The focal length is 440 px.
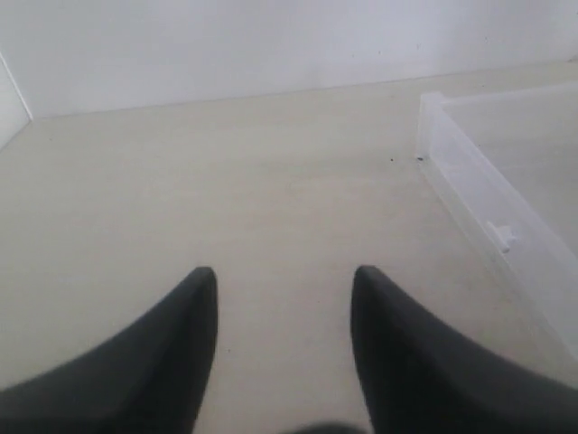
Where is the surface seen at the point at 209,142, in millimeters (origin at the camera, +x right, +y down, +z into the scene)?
(-84, -59, 478)

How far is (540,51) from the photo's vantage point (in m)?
0.55

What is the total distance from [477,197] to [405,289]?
0.09m

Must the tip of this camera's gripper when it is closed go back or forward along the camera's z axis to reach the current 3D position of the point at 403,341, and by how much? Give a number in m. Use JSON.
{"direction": "back", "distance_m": 0.033}

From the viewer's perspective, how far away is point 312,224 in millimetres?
346

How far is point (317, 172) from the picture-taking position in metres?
0.41

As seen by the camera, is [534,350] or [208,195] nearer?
[534,350]

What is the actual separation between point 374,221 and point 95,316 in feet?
0.68

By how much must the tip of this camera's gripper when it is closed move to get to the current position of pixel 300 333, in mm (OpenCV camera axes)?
(6, 49, 145)

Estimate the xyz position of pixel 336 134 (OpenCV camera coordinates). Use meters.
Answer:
(0.051, -0.066, 0.464)

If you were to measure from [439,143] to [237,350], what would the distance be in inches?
9.39

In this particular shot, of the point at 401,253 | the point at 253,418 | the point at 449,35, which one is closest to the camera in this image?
the point at 253,418

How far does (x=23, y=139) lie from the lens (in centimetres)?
53.6

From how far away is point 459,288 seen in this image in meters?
0.28

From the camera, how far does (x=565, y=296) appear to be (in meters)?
0.23

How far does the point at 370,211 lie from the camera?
353 mm

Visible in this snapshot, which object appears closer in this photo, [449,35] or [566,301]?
[566,301]

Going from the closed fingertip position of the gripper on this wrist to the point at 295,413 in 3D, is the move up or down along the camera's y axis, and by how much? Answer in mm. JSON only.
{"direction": "down", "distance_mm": 77}

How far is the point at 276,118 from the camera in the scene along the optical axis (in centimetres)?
51.0

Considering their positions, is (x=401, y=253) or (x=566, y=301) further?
(x=401, y=253)

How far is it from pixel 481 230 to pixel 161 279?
22.7 cm

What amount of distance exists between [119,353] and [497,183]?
26.9 cm

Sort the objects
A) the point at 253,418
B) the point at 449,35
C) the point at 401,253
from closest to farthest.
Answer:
the point at 253,418 < the point at 401,253 < the point at 449,35

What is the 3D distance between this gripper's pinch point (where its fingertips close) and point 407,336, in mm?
42

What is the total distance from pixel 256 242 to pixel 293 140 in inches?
6.31

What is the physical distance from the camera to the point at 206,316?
0.11 meters

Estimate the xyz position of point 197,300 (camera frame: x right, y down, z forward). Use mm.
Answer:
(-21, 24, 102)
